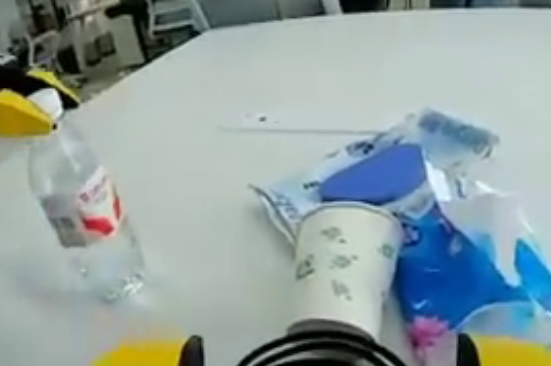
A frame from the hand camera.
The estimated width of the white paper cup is 0.062 metres.
